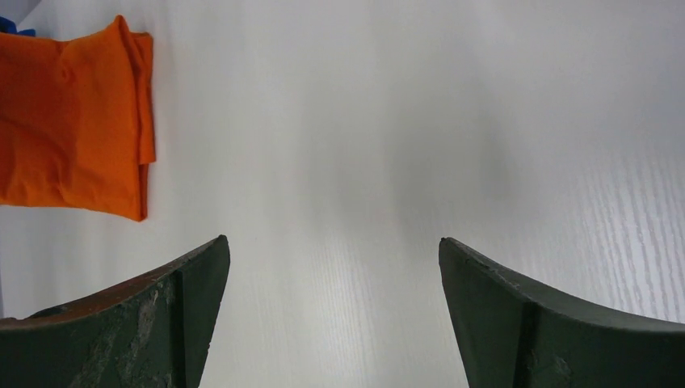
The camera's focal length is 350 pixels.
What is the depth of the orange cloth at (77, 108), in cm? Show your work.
Actual span ≈ 21.5 cm
Endpoints: (77, 39), (77, 207)
Apparent span = 207 - 39 = 168 px
Depth = focal length * actual span / apparent span = 350 * 21.5 / 168 = 44.8 cm
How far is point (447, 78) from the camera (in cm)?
23.8
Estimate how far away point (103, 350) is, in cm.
6.9
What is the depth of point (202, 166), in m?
0.356
